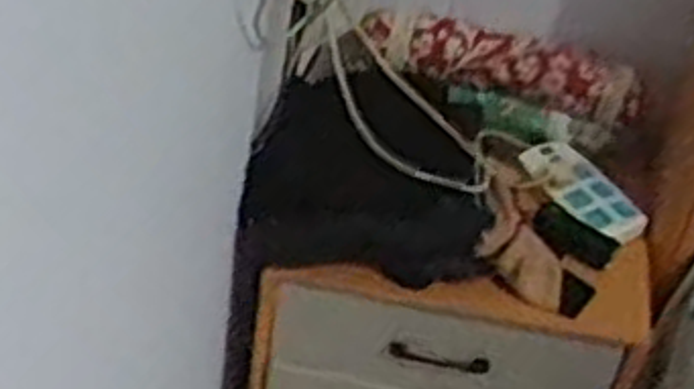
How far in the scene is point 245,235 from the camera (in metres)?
1.55

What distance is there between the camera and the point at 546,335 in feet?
4.75

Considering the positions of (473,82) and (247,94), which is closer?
(247,94)

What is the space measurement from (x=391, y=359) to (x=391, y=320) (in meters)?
0.07

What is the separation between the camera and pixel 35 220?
150.1 centimetres

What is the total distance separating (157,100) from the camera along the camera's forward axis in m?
1.40

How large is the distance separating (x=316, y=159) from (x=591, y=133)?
37.8 cm

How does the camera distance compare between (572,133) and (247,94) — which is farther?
(572,133)

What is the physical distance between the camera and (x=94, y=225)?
4.985 ft

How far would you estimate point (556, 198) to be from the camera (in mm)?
1551

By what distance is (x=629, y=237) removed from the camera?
1.52 meters

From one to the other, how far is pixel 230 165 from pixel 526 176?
365 mm

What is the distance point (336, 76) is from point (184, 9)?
0.25 metres

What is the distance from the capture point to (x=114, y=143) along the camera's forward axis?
1441 millimetres

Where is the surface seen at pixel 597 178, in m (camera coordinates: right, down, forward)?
(0.312, -0.019, 1.572)

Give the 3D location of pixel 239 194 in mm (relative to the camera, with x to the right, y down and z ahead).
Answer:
(-132, 0, 1498)

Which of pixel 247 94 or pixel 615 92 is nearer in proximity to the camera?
pixel 247 94

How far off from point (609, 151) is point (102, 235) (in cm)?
64.8

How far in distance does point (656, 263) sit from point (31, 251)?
0.78 m

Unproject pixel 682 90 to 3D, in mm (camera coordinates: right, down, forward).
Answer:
(394, -121, 1496)

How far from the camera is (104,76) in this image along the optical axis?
1.37 m
